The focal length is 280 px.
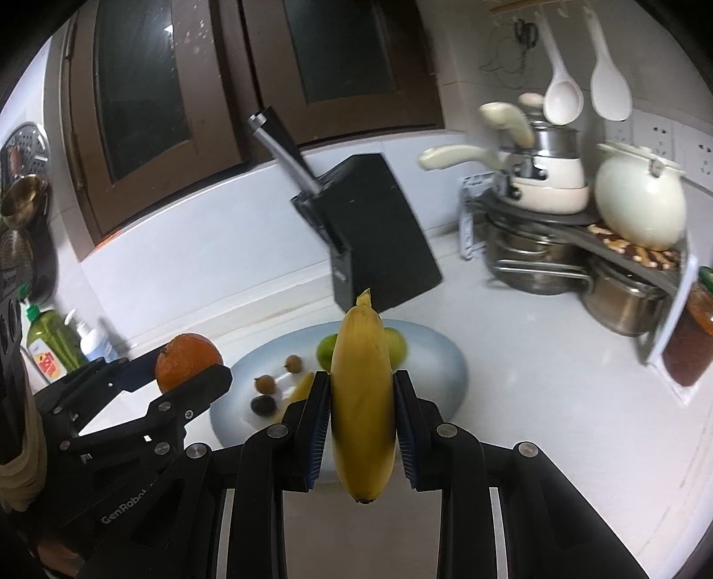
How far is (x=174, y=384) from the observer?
0.123 m

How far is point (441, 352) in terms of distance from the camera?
0.313 meters

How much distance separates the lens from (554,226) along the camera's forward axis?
0.986ft

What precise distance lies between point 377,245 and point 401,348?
0.143 metres

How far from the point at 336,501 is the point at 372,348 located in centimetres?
18.8

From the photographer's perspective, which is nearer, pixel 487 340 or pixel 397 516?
pixel 397 516

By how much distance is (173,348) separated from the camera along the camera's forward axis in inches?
5.15

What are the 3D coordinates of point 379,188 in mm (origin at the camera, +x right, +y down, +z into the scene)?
(24, -149, 326)

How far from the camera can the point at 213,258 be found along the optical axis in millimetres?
402

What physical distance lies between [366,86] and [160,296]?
53.9 centimetres

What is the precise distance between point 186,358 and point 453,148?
1.106ft

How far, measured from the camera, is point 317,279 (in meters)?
0.474

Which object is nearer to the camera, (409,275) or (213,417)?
(213,417)

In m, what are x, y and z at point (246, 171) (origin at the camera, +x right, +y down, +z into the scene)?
(-0.185, -0.219, 0.381)

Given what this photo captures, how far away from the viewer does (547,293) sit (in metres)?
0.378

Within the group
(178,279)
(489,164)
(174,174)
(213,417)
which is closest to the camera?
(213,417)

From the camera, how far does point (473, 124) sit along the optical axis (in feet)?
1.380

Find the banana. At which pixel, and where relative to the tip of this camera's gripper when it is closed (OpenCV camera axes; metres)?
(363, 401), offset (0.000, -0.001, -0.032)
